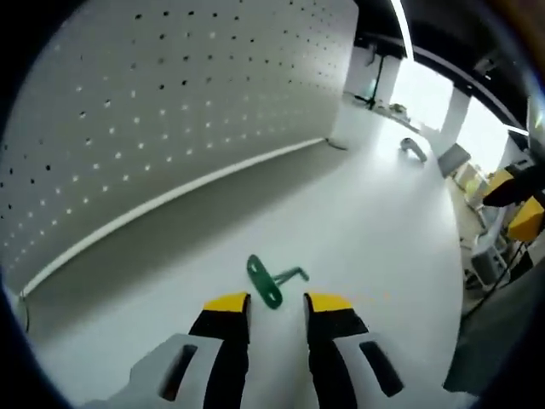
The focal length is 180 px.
Question: How far is the green hook assembly located at (271, 279) from me, looking through this camera?
Answer: 0.129m.

Question: How far does the camera sit from the white bench located at (375, 221)?
Answer: 0.208m.

Question: Which of the point at (140, 144) and the point at (312, 299) is the camera farther from?
Answer: The point at (140, 144).

Question: Give the depth of the point at (391, 198) relative to the camera.
Answer: 0.256m.

Question: Which is more close to camera, the point at (414, 158) or the point at (221, 123)?
Answer: The point at (221, 123).

Question: Which of the point at (315, 188) and the point at (140, 262) is at the greater distance from the camera?
Answer: The point at (315, 188).

